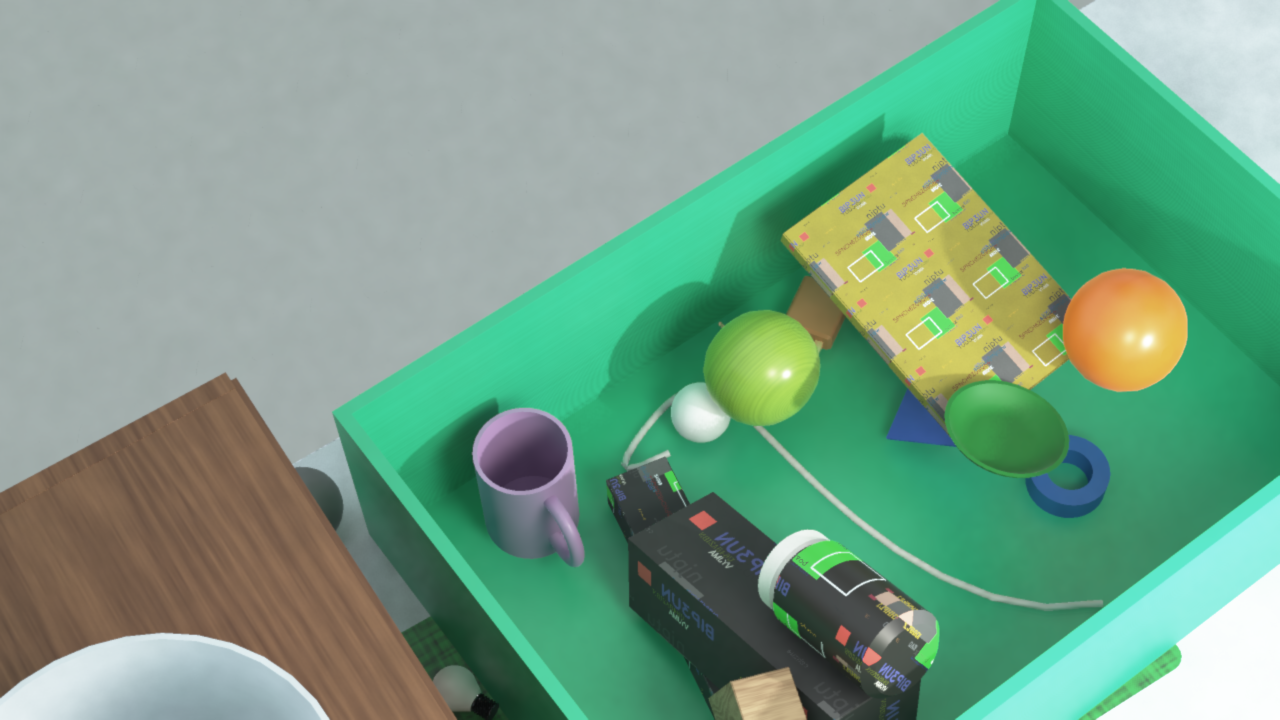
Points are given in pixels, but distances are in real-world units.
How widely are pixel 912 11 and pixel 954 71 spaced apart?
4.530 ft

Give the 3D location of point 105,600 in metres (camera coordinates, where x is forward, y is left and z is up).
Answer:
(1.095, 0.292, -0.132)

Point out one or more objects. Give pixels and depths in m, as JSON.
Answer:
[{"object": "mug", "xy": [524, 465], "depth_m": 1.405}]

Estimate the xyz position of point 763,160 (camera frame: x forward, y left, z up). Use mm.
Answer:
(1360, -84, 136)

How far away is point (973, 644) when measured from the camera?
134.8 centimetres

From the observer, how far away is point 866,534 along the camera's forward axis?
1.393m

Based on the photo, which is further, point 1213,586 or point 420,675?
point 1213,586

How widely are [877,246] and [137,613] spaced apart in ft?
1.835

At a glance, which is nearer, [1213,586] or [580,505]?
[1213,586]

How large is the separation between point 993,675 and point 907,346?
22.7 centimetres

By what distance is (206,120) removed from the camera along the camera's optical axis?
271.3cm

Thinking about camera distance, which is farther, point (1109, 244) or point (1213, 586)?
point (1109, 244)

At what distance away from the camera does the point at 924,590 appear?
4.494 feet

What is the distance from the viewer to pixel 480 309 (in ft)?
8.336

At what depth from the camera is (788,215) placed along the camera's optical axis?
1.440 m

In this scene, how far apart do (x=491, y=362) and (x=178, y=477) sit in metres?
0.259

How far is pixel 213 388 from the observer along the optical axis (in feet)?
3.820

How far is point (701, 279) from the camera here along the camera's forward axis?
142.7cm
